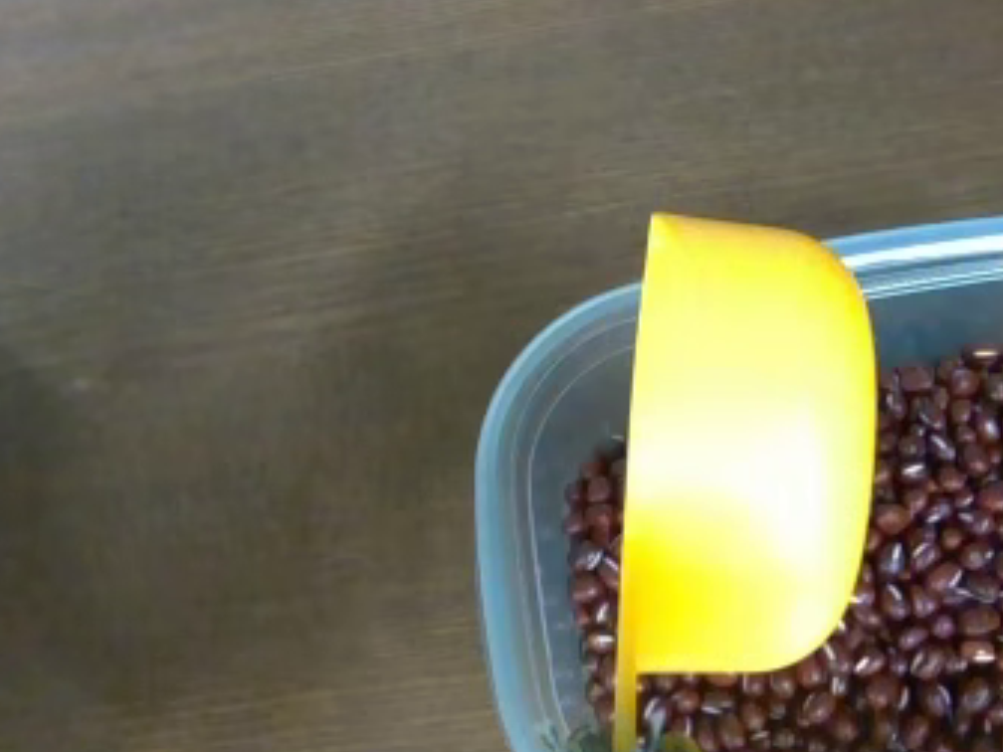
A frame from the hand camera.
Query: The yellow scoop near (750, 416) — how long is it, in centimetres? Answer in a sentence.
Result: End to end, the yellow scoop near (750, 416) spans about 5.4 centimetres.
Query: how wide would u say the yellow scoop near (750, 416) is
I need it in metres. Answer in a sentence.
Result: The yellow scoop near (750, 416) is roughly 0.028 metres across.
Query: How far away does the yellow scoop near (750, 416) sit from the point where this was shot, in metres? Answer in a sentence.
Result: In this image, the depth of the yellow scoop near (750, 416) is roughly 0.109 metres.
